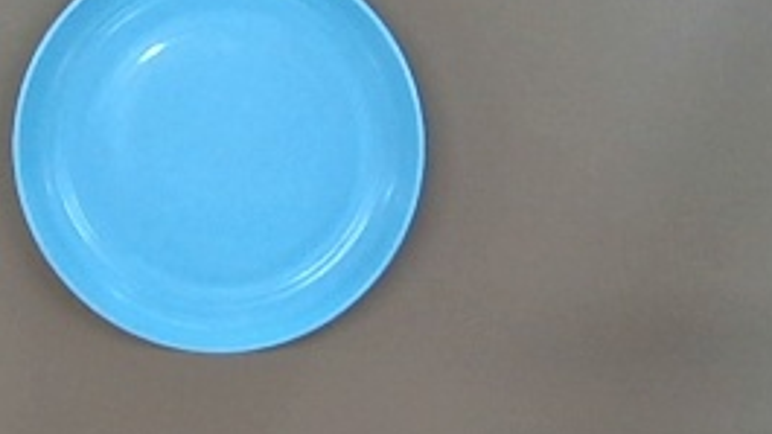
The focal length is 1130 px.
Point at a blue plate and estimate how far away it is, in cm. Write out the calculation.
Location: (219, 126)
Edges: (13, 147), (423, 147)
Size in the image = 423 − 13 = 410 px
Physical size ≈ 20.2 cm
Depth = focal length × physical size / size in the image = 1130 × 20.2 / 410 = 55.7 cm
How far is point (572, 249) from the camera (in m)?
0.575
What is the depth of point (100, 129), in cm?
56.6
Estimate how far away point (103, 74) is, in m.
0.559
